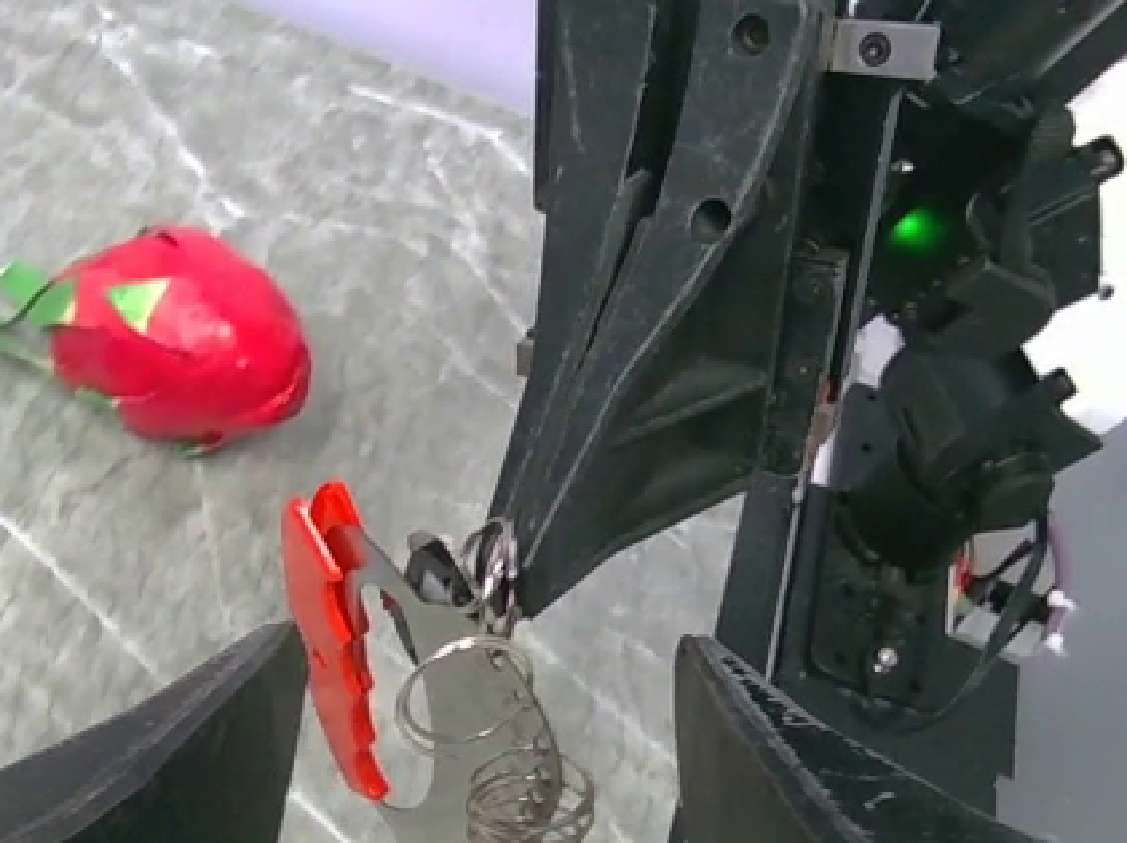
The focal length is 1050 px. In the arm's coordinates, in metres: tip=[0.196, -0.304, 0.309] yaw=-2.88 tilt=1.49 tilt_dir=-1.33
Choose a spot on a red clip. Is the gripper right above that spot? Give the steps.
Red clip: at (330, 616)
Where the gripper would land: (438, 775)
Gap right in the image ≈ -0.023 m
Gap up in the image ≈ 0.038 m
Image right, in the arm's axes = (cos(yaw), sin(yaw)) = (cos(-2.88), sin(-2.88)) = (-0.966, -0.259)
Image up, in the arm's axes = (-sin(yaw), cos(yaw)) = (0.259, -0.966)
Move = gap right × image right + gap up × image up = -0.023 × (-0.966, -0.259) + 0.038 × (0.259, -0.966) = (0.032, -0.031) m
Target = tip + move = (0.196, -0.304) + (0.032, -0.031) = (0.228, -0.335) m
Length of the move = √(0.032² + (-0.031)²) = 0.045 m
Lined up (within 0.02 m)? 0.045 ≥ 0.02, so no
